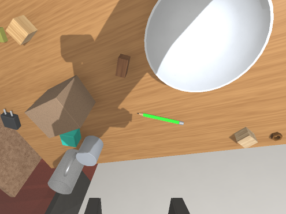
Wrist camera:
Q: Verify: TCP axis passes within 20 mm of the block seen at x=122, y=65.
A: no
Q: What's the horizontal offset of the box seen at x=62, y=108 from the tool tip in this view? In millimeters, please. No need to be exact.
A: 119 to the left
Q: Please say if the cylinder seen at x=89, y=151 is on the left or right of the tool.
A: left
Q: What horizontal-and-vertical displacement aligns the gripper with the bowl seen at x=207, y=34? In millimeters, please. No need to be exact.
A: 127 to the right, then 95 up
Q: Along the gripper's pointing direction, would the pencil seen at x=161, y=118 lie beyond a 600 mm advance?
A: no
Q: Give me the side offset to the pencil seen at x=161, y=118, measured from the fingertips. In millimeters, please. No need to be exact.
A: 78 to the right
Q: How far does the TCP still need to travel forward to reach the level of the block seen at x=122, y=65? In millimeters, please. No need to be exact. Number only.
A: 266
